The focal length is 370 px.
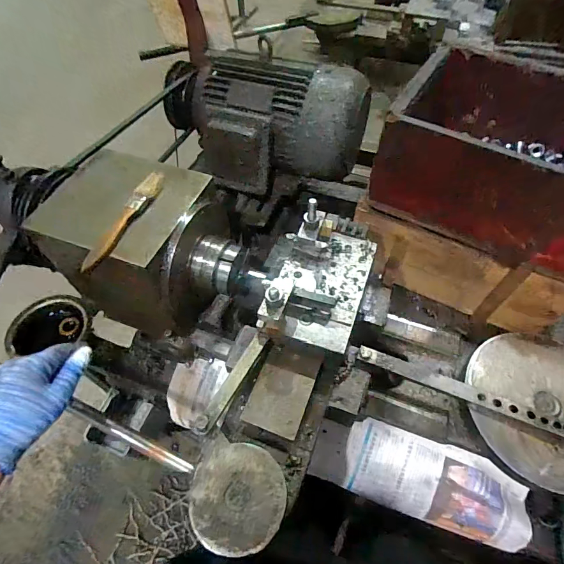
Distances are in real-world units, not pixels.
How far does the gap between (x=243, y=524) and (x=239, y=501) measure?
0.021 meters

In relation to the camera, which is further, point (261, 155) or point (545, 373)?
point (261, 155)

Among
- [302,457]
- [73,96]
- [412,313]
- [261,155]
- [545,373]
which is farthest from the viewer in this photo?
[73,96]

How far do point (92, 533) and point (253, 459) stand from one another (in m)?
1.053

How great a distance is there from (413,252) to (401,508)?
0.383 m

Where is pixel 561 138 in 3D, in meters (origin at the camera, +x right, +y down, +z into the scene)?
(0.443, -0.227, 0.588)

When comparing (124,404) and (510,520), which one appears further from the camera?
(124,404)

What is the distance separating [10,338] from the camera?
62.4 cm

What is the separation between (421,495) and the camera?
0.509 m

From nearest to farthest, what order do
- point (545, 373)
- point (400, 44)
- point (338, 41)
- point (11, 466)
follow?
1. point (11, 466)
2. point (545, 373)
3. point (400, 44)
4. point (338, 41)

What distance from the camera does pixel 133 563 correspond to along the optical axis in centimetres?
106.5

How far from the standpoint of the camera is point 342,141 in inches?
24.17

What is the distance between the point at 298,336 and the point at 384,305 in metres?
0.156

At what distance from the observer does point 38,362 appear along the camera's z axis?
14.96 inches

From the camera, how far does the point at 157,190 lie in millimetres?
450

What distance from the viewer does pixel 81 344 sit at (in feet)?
1.394

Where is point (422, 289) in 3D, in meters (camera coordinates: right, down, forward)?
(0.259, 0.015, 0.684)

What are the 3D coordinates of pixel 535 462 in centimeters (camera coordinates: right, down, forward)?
(28.6, 20.4, 41.8)

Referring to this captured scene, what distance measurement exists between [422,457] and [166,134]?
785 mm

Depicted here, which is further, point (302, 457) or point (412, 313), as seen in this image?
point (412, 313)

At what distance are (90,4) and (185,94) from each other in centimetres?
37.6

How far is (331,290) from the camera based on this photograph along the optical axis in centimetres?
48.5

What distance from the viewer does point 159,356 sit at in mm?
656
